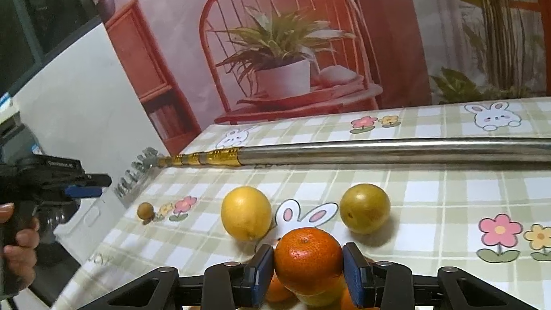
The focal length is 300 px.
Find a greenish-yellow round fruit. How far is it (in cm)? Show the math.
Position in the image: (365, 207)
Edges: (364, 183), (364, 235)
Apparent size = 235 - 183 = 52 px
Real size ≈ 4.9 cm
Distance = focal length * real size / apparent size = 300 * 4.9 / 52 = 28.3 cm
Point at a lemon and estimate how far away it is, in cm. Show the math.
Position in the image: (246, 213)
Edges: (246, 186), (246, 242)
Apparent size = 242 - 186 = 56 px
Real size ≈ 5.5 cm
Distance = focal length * real size / apparent size = 300 * 5.5 / 56 = 29.5 cm
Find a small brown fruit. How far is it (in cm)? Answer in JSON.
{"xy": [146, 211], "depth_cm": 44.3}
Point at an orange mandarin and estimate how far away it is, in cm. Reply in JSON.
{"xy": [308, 255], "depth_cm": 12.2}
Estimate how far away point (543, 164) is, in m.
0.27
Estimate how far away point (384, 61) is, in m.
0.63
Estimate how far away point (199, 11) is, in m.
0.65
